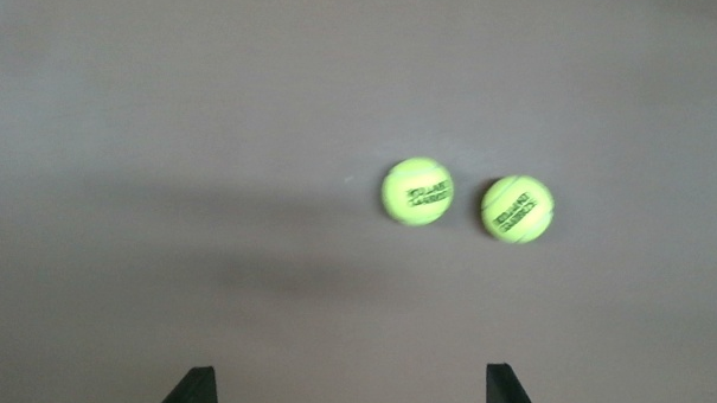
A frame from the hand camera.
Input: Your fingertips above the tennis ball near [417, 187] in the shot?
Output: no
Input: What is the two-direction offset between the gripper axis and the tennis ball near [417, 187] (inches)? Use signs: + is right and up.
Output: (1.9, 1.8)
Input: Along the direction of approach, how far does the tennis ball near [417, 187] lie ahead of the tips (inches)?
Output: 11.1
